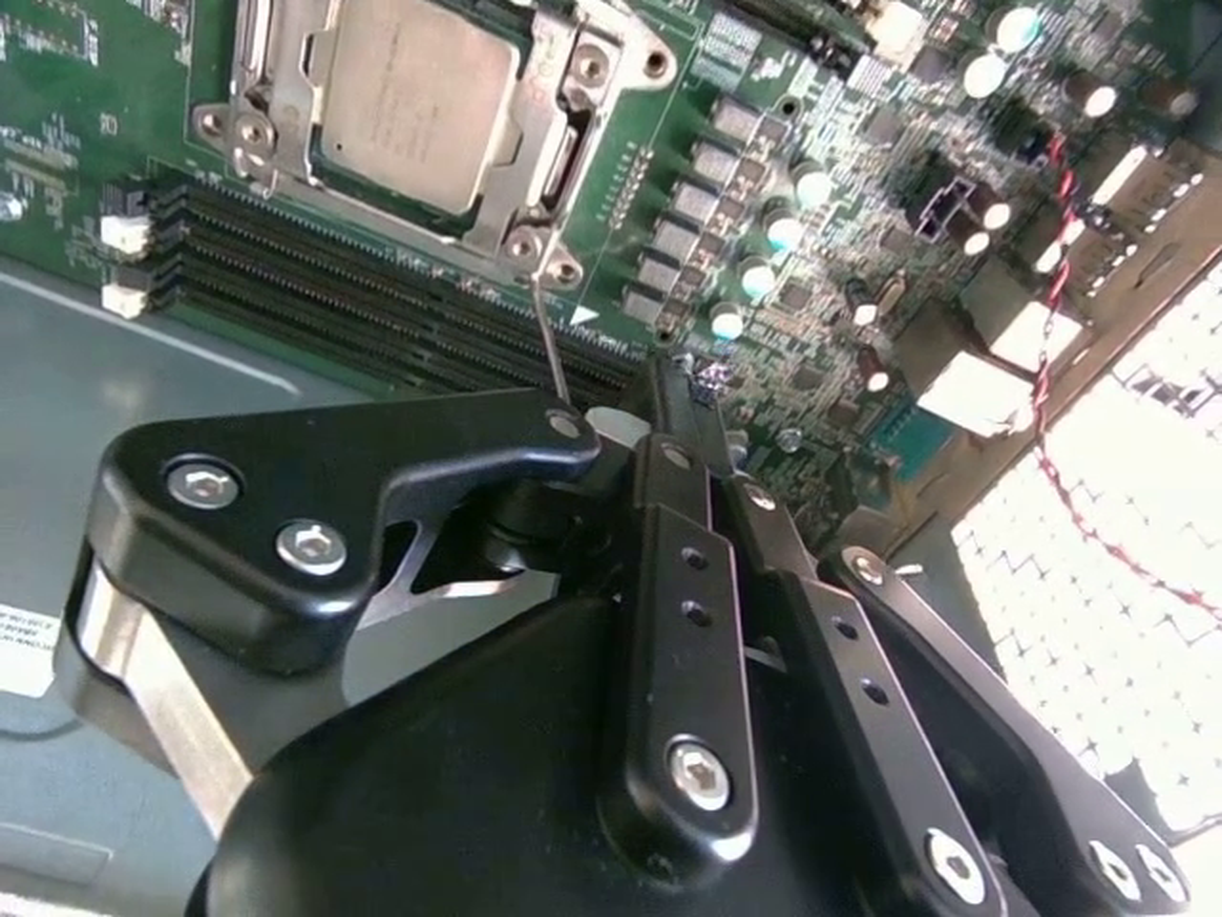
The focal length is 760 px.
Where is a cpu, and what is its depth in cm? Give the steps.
Pixel: (411, 94)
Edges: (332, 66), (501, 132)
Size in the image = sqrt((501 - 332)**2 + (132 - 66)**2) = 181 px
True size ~ 4.0 cm
Distance = focal length * true size / size in the image = 760 * 4.0 / 181 = 16.8 cm
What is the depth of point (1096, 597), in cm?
15.1
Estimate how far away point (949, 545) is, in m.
0.197
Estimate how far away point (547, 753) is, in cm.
6.7
